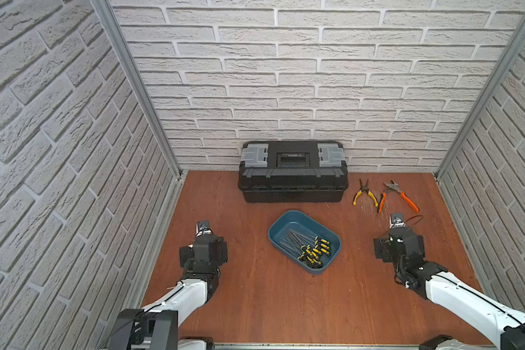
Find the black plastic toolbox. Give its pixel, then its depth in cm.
(270, 171), 99.4 cm
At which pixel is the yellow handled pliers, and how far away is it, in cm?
(365, 188), 118.0 cm
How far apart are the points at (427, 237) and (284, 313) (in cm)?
59.3
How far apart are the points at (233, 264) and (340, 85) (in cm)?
72.6
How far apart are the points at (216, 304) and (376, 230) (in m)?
0.624
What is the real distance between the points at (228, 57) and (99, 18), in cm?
35.4
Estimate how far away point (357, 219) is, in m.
1.076
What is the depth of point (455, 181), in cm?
117.2
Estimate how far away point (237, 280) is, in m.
0.923
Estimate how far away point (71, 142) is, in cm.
66.6
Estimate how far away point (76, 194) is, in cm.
69.2
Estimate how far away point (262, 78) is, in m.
0.944
